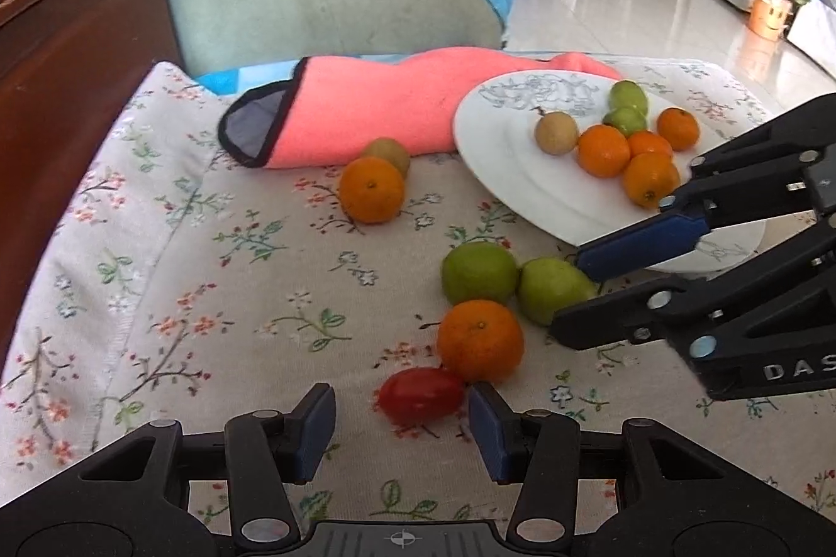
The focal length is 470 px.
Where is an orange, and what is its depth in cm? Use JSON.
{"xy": [479, 344], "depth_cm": 16.6}
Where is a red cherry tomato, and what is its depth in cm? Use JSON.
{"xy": [416, 395], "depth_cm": 16.2}
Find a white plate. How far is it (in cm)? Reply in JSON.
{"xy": [580, 207], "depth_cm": 23.5}
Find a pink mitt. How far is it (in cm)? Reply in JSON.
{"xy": [321, 117], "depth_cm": 26.0}
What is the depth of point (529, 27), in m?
1.276
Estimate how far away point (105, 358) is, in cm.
18.7
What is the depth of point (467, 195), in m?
0.255
